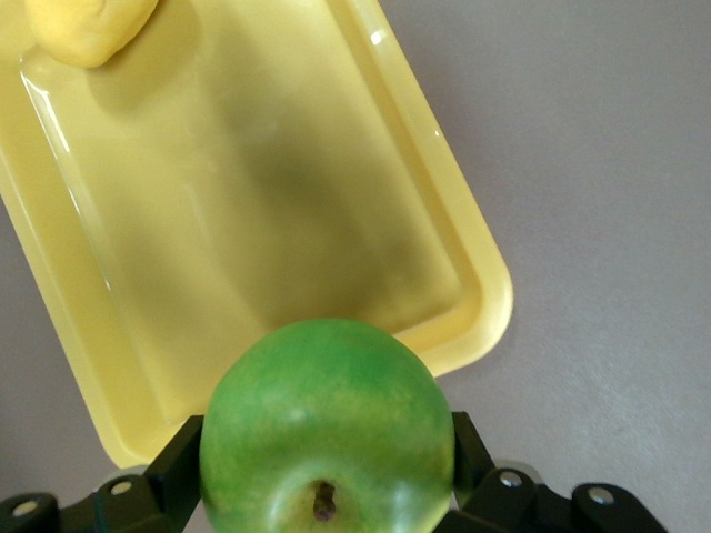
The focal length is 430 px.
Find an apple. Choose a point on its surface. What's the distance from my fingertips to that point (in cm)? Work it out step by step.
Where the fingertips would meet: at (329, 424), depth ≈ 16.4 cm
Apple: at (329, 432), depth ≈ 11.0 cm
Forward = object depth − fingertip depth = 11.0 − 16.4 = -5.4 cm
Right of the fingertips ≈ 0.3 cm
Down from the fingertips ≈ -1.8 cm
Total distance = √(forward² + right² + down²) = √((-5.4)² + 0.3² + (-1.8)²) = 5.7 cm
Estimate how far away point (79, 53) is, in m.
0.26
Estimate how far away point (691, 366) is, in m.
0.21
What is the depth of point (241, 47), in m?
0.27
